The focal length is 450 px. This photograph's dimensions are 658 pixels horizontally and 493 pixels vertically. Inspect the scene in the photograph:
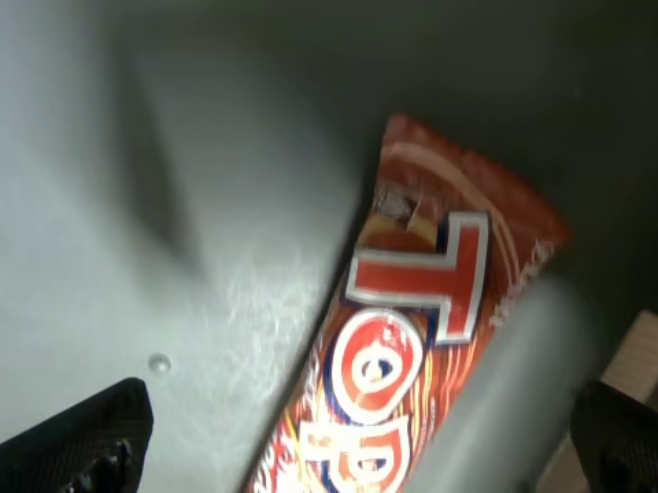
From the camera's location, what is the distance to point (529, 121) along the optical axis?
0.386ft

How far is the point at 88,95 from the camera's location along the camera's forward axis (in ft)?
0.37

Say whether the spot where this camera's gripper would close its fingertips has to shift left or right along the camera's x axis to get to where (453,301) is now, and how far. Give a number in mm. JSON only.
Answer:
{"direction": "right", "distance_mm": 25}

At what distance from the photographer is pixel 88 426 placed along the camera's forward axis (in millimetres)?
80

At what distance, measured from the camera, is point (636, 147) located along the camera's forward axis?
12.0 centimetres

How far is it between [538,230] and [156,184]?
98 millimetres

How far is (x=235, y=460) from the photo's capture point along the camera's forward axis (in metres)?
0.15

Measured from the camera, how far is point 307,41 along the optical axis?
112 mm

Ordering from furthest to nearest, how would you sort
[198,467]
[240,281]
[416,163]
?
1. [198,467]
2. [240,281]
3. [416,163]

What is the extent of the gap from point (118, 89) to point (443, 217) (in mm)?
85

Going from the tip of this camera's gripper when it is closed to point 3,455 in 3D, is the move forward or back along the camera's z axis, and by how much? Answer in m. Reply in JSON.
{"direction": "back", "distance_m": 0.029}

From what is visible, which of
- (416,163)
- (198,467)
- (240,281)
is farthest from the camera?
(198,467)

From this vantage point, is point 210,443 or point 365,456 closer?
point 365,456

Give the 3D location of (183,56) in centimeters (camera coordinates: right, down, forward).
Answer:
(-3.5, -4.6, 11.1)

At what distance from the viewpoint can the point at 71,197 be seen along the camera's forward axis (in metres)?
0.12

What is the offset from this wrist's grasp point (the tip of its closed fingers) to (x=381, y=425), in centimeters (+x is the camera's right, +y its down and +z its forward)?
(0.9, 1.4, 2.2)

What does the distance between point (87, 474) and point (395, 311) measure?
0.07 metres

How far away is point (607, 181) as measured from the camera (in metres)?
0.12

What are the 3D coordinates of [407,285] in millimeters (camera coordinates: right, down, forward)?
(19, 9, 106)

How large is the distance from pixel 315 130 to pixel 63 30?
63 millimetres

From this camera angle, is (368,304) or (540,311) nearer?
(368,304)

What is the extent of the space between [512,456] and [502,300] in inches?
2.71

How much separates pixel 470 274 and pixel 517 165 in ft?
0.12

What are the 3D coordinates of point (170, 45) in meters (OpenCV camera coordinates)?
(-0.038, -0.049, 0.110)

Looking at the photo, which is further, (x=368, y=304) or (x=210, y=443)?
(x=210, y=443)

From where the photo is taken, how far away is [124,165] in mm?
118

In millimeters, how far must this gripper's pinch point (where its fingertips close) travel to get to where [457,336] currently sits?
33
